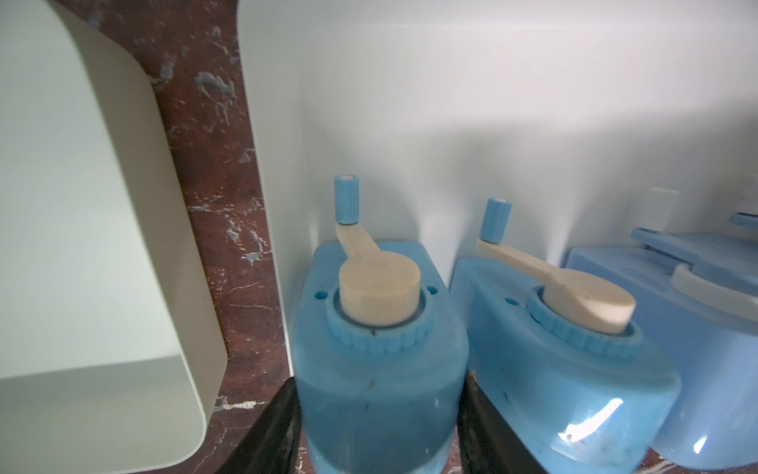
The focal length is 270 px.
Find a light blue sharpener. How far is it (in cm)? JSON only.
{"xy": [380, 379], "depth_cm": 6.8}
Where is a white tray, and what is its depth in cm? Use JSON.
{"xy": [114, 354], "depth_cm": 15.1}
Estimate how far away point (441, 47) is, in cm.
12.2
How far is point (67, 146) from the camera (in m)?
0.119
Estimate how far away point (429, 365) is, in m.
0.072
